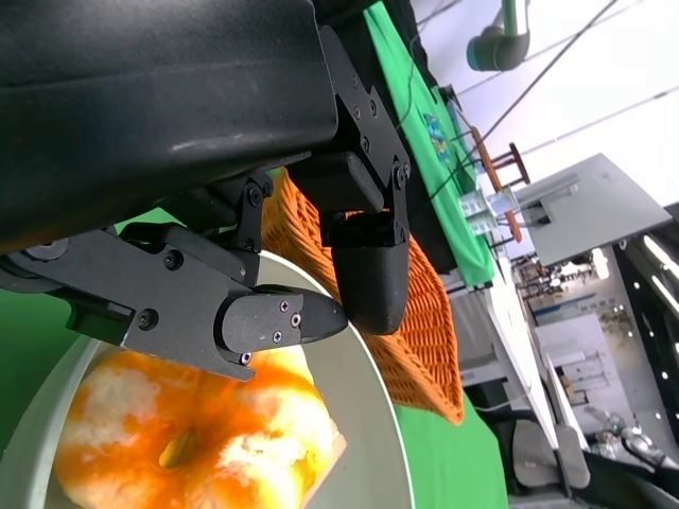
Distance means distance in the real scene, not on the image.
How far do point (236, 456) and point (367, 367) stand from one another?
0.14 meters

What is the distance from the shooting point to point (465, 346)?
4.027ft

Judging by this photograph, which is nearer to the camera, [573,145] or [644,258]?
[573,145]

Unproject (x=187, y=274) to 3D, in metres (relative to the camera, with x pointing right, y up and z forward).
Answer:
(-0.034, -0.004, 0.087)

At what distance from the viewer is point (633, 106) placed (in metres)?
1.85

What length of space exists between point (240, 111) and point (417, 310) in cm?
46.6

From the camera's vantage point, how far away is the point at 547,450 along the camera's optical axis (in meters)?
1.68

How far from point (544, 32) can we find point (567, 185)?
0.73 m

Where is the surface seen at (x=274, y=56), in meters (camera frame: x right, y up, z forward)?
(-0.013, 0.034, 0.071)

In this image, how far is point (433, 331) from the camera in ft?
1.60

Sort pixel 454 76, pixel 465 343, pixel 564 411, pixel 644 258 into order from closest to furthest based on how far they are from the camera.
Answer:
pixel 465 343, pixel 454 76, pixel 564 411, pixel 644 258

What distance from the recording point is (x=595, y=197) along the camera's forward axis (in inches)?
53.86

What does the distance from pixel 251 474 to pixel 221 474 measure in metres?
0.01

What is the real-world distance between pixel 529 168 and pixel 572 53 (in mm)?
546

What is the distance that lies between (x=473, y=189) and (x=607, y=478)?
5.069ft

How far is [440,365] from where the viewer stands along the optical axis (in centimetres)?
44.9

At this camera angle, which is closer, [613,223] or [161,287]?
[161,287]

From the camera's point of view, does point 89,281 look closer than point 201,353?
Yes

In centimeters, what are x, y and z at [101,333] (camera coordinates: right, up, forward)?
(-4.7, -1.5, 7.9)

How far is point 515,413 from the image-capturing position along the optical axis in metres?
1.70

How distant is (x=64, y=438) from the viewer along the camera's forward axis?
0.14 meters

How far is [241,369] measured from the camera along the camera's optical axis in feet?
0.34

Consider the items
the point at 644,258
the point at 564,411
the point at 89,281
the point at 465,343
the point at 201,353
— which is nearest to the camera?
the point at 89,281
